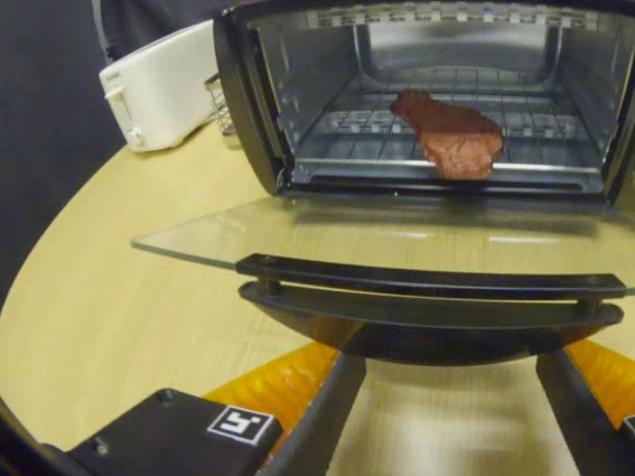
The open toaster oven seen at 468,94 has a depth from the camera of 34.3 cm.
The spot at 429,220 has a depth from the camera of 28.9 cm.
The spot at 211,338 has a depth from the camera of 25.4 cm.
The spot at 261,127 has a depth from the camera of 27.2 cm.
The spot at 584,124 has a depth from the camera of 23.4 cm.
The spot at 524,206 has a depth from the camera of 23.7 cm.
